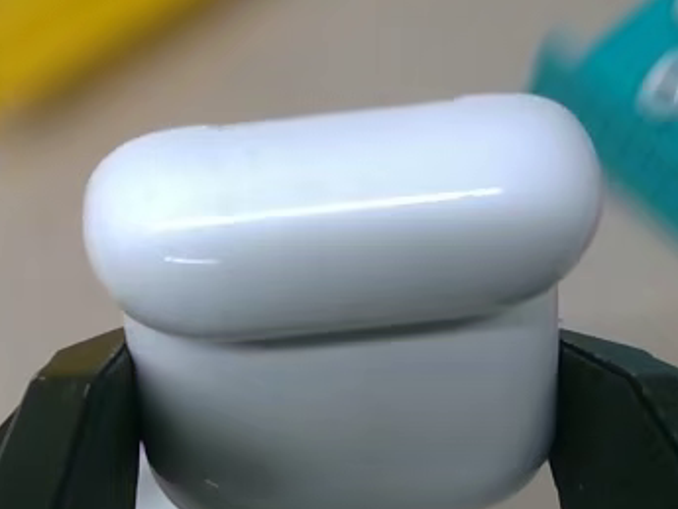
- estimated depth of the surface at (535, 382): 8.7cm.
- the white case seen at (340, 311) depth value: 7.7cm.
- sensor-to-surface at (295, 496) distance: 8.7cm.
- the surface at (561, 179) depth from viewpoint: 7.7cm.
- viewer distance to the surface at (335, 350): 8.3cm.
- the surface at (370, 169) distance to camera: 7.7cm.
- the white case seen at (340, 311) distance from the surface at (335, 350): 0.7cm.
